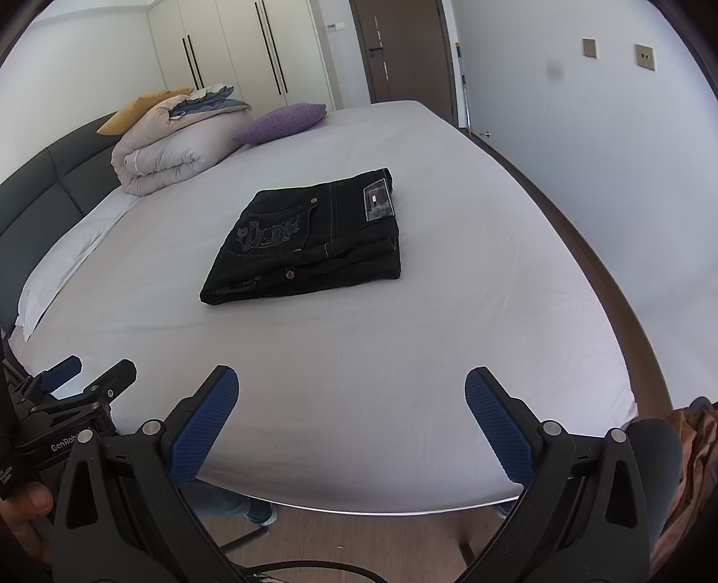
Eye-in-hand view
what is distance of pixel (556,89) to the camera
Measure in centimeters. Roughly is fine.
96
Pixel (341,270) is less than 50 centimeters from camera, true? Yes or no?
yes
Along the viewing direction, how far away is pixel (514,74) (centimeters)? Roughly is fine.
132
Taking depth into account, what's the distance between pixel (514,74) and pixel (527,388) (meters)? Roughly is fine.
2.24
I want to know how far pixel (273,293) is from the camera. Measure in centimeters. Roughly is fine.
33
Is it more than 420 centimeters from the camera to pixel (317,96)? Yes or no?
no
